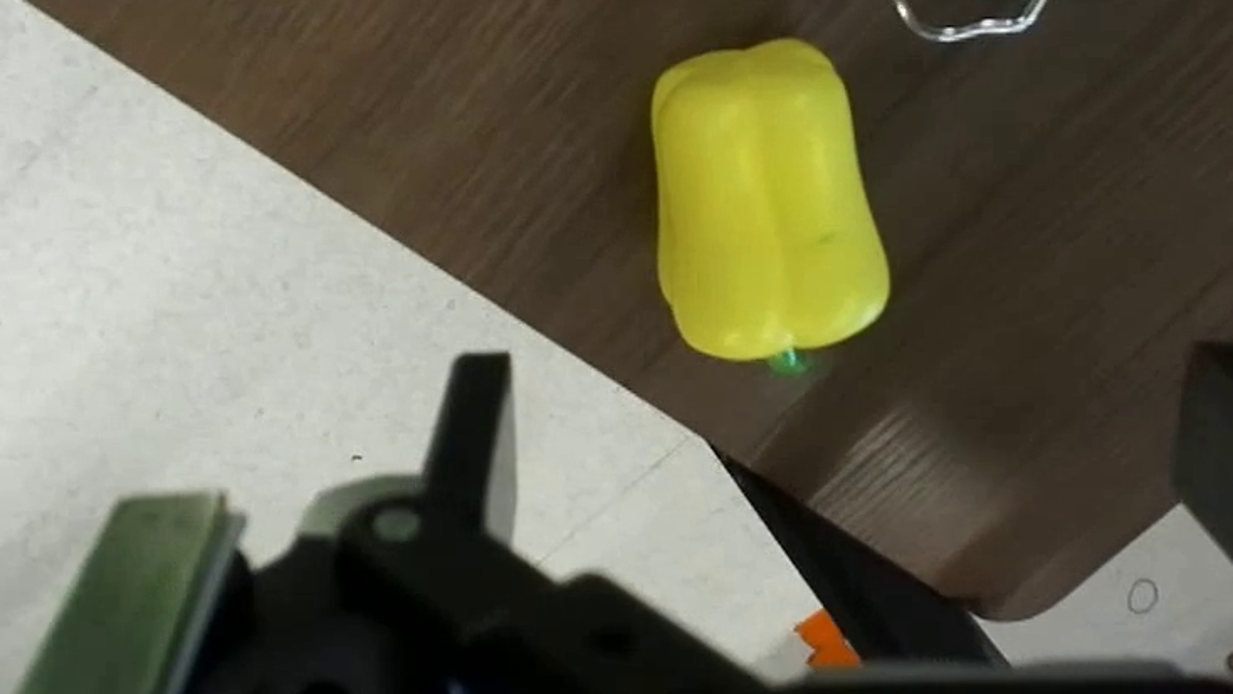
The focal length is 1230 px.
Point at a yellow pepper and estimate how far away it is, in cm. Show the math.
Pixel: (773, 269)
Edge pixels: (721, 52), (792, 351)
Size in the image = sqrt((792 - 721)^2 + (351 - 52)^2) = 307 px
Real size ≈ 6.4 cm
Distance from the camera = focal length * real size / size in the image = 1230 * 6.4 / 307 = 25.6 cm
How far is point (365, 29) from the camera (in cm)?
25.6
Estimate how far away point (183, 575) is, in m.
0.103
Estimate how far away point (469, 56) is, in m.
0.262
